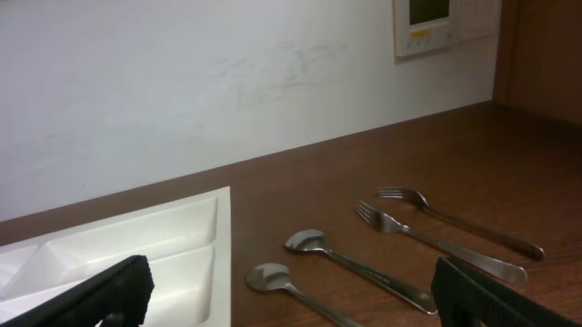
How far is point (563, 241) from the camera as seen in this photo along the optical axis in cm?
29.8

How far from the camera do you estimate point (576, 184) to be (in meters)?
0.370

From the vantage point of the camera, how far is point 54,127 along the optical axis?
21.62 inches

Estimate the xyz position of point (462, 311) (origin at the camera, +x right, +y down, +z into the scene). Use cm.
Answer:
(4.7, 4.0, 7.9)

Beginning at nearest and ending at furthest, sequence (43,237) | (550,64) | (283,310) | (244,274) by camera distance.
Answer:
(283,310) → (244,274) → (43,237) → (550,64)

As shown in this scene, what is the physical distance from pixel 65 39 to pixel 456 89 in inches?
30.42

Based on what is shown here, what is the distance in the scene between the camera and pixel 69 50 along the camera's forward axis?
504 millimetres

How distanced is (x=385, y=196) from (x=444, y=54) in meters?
0.389

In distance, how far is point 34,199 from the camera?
1.961ft

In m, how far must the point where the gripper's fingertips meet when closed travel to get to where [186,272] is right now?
0.272

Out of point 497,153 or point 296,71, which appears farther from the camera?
point 296,71

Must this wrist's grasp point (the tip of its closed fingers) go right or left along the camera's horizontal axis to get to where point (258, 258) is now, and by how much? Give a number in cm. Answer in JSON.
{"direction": "left", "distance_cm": 3.6}

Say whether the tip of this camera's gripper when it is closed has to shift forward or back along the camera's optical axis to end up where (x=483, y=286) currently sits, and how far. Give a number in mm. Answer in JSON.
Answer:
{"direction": "back", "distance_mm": 23}

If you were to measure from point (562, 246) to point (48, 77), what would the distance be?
0.768 m

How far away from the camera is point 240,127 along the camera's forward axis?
2.003 feet

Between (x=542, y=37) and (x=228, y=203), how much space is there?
0.642 m

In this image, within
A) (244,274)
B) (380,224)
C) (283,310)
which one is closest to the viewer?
(283,310)

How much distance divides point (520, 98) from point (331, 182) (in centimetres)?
46.4

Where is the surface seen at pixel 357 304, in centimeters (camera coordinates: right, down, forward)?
(6.6, 13.6, 28.0)

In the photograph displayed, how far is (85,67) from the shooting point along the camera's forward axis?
51.9 cm

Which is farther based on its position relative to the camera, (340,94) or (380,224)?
(340,94)

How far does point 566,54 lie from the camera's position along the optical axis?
0.509 metres

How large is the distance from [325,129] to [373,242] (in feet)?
1.106

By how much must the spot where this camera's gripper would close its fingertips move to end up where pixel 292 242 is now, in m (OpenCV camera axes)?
(0.005, 0.066, 0.276)

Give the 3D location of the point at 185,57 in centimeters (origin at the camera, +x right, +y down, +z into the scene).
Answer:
(-18.9, -19.2, 53.9)

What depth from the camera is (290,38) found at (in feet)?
1.825

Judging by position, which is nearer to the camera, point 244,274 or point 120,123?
point 244,274
